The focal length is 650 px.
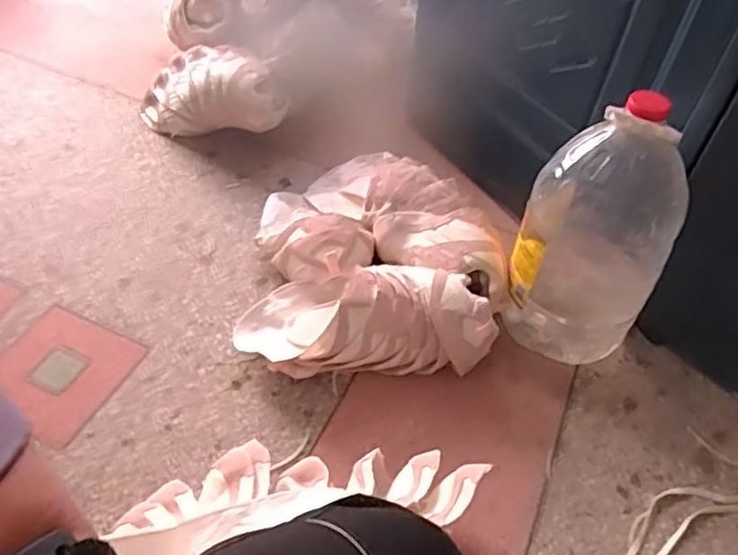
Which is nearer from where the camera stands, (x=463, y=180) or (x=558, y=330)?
(x=558, y=330)

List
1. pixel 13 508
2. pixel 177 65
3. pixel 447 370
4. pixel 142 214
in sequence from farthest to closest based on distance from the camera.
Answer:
pixel 177 65
pixel 142 214
pixel 447 370
pixel 13 508

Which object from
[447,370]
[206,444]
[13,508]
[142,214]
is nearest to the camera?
[13,508]

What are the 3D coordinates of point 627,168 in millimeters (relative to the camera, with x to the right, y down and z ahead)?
(322, -136, 810)

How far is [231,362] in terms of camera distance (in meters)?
0.974

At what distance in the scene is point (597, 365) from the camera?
1029 millimetres

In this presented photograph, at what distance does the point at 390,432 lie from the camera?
917 mm

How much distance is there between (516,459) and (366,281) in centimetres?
32.2

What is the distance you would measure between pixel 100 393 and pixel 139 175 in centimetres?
48.4

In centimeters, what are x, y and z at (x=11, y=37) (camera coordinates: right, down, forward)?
(-86.6, -58.0, 157.2)

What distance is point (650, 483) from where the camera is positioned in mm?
903

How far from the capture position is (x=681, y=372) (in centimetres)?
105.8

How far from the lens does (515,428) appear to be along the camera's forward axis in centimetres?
93.2

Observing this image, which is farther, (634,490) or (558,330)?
(558,330)

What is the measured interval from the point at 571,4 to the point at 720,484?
73.0 centimetres

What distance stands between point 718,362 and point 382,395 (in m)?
0.535

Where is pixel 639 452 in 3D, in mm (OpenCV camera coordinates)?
(389, 252, 936)

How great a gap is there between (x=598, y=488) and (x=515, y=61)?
699 mm

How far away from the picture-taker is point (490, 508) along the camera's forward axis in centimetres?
86.0

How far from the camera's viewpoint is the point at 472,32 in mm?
1181

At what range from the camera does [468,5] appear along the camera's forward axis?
1.171 metres

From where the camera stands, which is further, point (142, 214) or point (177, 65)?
point (177, 65)

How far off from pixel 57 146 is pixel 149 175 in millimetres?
219
